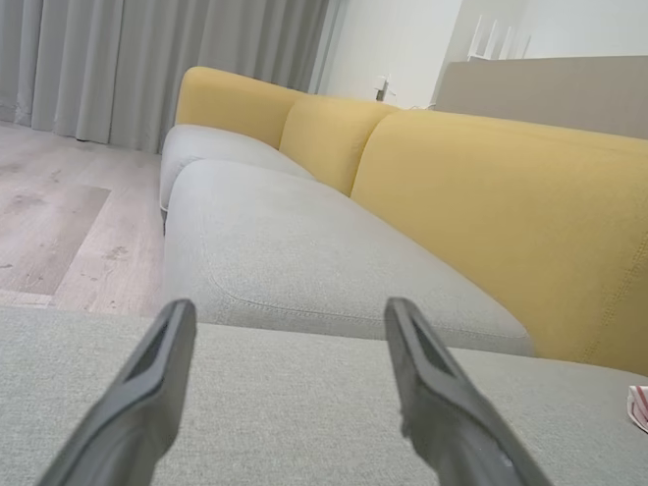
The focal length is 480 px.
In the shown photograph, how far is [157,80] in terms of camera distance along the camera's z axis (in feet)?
11.07

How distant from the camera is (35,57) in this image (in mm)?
3105

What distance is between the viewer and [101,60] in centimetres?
320.9

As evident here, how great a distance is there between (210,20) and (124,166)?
1.30 metres

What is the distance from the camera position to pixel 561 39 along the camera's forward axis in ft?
5.72

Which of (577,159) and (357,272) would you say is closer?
(357,272)

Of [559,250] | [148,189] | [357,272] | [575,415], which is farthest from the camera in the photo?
[148,189]

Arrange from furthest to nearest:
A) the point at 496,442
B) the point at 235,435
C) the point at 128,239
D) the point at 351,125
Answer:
the point at 351,125
the point at 128,239
the point at 235,435
the point at 496,442

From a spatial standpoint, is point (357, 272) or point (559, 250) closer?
point (357, 272)

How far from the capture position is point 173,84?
3.42 m

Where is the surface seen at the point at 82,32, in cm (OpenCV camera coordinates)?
(-159.5, -139.4, 313.4)

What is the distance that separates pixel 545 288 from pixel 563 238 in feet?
0.29

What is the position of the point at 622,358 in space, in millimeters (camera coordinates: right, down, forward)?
(471, 184, 777)

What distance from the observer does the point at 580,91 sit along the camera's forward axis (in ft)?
4.21

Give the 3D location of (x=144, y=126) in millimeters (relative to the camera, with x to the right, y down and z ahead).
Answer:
(-1292, -842, 3432)

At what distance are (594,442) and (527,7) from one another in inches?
76.33

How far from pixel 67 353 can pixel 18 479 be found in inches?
4.85

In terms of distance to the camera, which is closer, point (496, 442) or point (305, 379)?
point (496, 442)

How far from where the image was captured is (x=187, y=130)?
234.1 cm

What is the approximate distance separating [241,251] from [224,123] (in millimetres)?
2188

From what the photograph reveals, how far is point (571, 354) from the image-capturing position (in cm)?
79.7

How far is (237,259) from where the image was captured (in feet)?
2.30

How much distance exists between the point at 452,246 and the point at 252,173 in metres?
0.60
